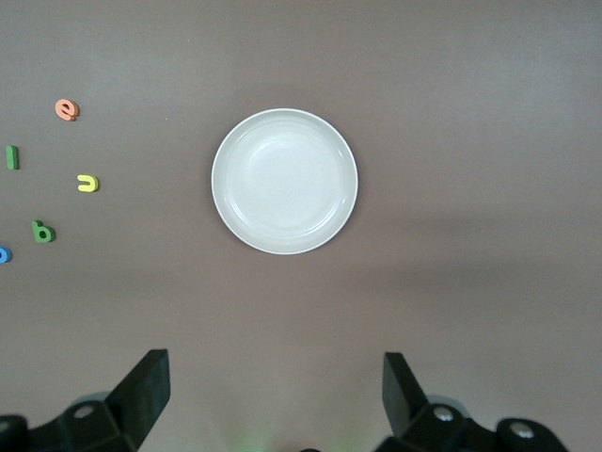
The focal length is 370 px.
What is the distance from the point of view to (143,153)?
505 millimetres

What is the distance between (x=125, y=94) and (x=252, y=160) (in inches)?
7.50

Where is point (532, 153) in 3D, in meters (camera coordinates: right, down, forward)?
(0.322, -0.104, 0.506)

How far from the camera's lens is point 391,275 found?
548 mm

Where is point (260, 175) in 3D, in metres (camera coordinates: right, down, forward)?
(-0.060, -0.072, 0.507)

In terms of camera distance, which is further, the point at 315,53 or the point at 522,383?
the point at 522,383

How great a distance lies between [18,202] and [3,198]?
0.02 m

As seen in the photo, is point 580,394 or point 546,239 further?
point 580,394

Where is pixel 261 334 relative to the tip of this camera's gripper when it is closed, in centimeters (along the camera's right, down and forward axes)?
(-5.6, 10.9, 40.9)

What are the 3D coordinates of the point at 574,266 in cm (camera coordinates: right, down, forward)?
(40.9, 5.8, 54.5)

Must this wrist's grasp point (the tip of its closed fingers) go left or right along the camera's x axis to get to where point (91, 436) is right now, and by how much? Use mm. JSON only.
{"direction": "left", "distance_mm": 45}

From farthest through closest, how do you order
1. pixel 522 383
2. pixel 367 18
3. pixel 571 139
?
pixel 522 383 → pixel 571 139 → pixel 367 18

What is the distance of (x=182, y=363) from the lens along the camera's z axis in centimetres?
58.5

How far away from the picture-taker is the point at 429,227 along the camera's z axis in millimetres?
531

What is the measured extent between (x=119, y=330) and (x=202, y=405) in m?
0.18

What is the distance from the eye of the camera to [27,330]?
0.57 m

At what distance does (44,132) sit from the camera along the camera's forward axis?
496 mm

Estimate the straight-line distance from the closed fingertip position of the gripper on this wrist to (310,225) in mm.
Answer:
367

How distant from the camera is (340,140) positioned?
1.575ft

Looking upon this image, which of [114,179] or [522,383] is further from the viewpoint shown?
[522,383]

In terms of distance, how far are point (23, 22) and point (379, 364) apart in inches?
27.27

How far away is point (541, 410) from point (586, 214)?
33.3 cm

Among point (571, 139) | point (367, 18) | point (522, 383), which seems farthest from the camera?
point (522, 383)

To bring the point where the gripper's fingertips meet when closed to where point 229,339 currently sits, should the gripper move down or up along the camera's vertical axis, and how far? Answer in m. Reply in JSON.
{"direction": "down", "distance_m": 0.117}

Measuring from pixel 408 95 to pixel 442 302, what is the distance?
31.0 centimetres

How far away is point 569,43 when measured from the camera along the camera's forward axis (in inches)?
18.61

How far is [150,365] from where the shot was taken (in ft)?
0.44
